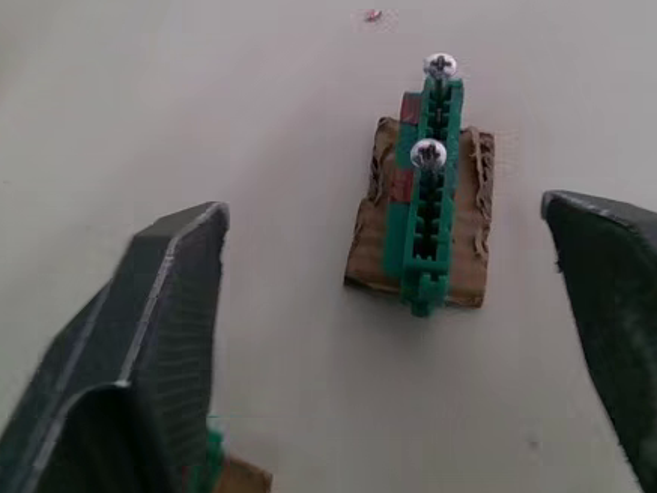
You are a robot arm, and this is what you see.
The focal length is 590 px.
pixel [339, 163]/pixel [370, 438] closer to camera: pixel [370, 438]
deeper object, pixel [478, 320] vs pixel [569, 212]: pixel [478, 320]
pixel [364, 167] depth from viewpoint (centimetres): 13
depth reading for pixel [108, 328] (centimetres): 7
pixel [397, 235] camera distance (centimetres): 11
